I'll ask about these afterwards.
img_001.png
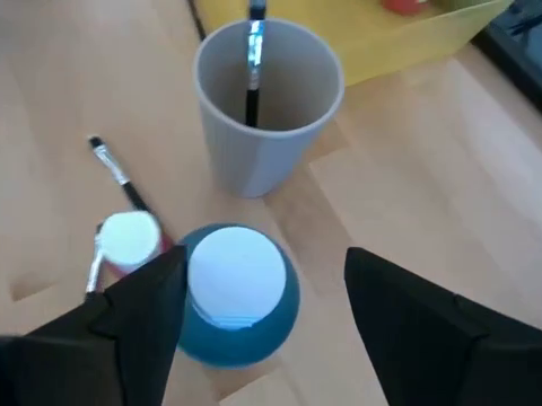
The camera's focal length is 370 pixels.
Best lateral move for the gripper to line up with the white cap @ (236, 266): left.
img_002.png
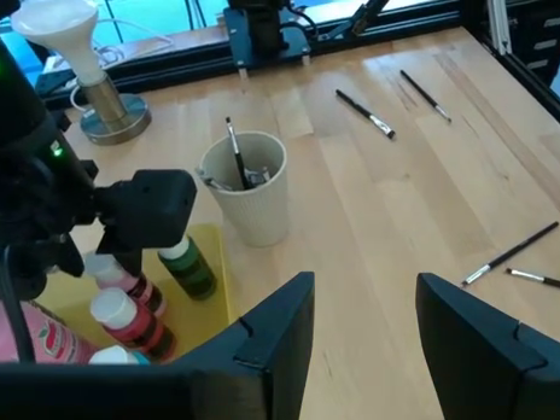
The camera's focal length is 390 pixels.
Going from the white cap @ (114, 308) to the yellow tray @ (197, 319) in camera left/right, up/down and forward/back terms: 1.3 inches to the right, 1.3 inches down and 3.7 inches forward.
